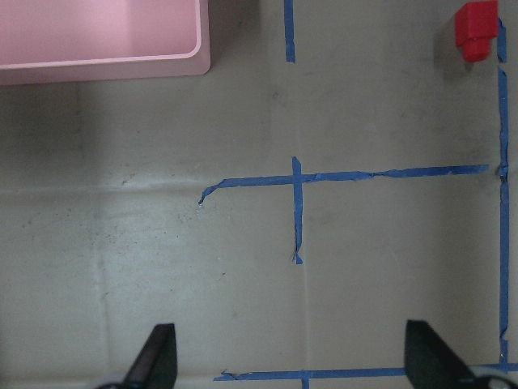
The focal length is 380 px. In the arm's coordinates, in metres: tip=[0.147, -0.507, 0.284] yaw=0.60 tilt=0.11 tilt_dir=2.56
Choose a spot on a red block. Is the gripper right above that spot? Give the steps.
Red block: at (477, 18)
Going straight down, the gripper lands at: (281, 239)
Offset right in the image ~ 0.211 m
Offset up in the image ~ 0.235 m
Image right, in the arm's axes = (cos(yaw), sin(yaw)) = (cos(0.60), sin(0.60)) = (0.825, 0.565)
Image up, in the arm's axes = (-sin(yaw), cos(yaw)) = (-0.565, 0.825)
Move = offset right * image right + offset up * image up = 0.211 * (0.825, 0.565) + 0.235 * (-0.565, 0.825) = (0.041, 0.313) m
Goal = tip + move = (0.147, -0.507) + (0.041, 0.313) = (0.188, -0.194) m
Distance to move = sqrt(0.041**2 + 0.313**2) = 0.316 m
Lined up (within 0.02 m)? 0.316 >= 0.02, so no
